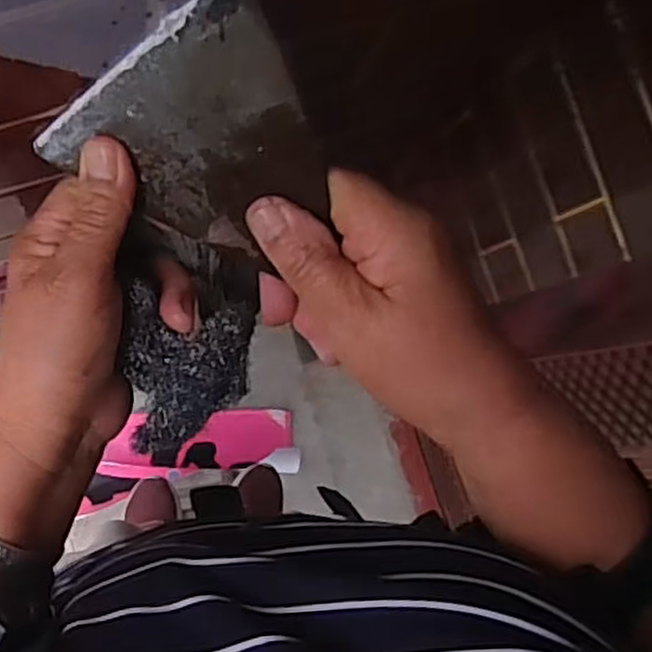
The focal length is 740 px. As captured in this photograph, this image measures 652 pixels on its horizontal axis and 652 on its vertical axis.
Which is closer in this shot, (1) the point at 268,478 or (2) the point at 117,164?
(2) the point at 117,164

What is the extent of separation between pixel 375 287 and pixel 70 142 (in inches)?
4.98

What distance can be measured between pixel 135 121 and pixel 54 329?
8.1 centimetres

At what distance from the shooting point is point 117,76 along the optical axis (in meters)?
0.249

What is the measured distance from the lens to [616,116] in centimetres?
58.3

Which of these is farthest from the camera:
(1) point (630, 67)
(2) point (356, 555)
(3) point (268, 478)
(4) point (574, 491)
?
(3) point (268, 478)

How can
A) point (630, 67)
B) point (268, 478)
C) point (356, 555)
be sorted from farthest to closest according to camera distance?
1. point (268, 478)
2. point (630, 67)
3. point (356, 555)

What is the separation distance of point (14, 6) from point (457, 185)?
24.41 inches

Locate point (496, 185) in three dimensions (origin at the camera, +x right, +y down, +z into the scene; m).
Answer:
(0.150, -0.128, 0.750)

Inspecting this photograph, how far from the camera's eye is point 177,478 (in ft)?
5.283

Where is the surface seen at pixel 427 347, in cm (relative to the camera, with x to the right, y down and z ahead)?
(3.3, 0.8, 27.3)

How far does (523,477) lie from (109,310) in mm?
166

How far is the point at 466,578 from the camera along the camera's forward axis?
26.0 cm

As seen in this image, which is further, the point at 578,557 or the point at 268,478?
the point at 268,478

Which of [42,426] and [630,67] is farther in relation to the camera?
[630,67]

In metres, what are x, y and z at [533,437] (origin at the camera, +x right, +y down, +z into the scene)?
(0.070, 0.040, 0.282)

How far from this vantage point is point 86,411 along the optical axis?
28.4cm

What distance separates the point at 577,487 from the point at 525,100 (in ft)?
1.582

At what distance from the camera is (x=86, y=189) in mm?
276

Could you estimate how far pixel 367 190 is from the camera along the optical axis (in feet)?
0.906

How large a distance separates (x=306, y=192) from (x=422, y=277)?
0.052 m

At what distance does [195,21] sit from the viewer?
232 millimetres

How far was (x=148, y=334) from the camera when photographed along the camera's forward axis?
298 millimetres
